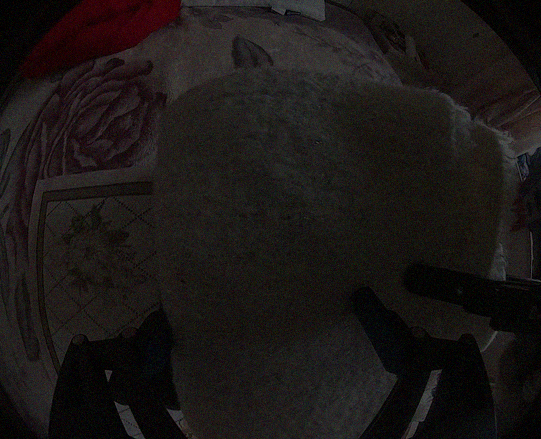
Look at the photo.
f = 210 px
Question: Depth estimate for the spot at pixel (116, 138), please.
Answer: 21.9 centimetres.

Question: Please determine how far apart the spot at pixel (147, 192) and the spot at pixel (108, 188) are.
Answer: 6.3 centimetres.

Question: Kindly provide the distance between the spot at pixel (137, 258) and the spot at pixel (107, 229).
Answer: 5.8 centimetres.

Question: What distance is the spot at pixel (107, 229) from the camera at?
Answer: 20.0 centimetres.

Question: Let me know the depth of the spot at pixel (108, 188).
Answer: 20.8 centimetres.

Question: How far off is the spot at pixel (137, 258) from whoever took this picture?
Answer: 20.7 centimetres.

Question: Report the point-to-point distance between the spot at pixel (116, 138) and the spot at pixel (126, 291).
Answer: 21.5 centimetres.

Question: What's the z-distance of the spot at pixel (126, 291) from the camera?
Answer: 19.6 centimetres.

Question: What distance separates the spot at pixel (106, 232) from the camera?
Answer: 19.9 centimetres.

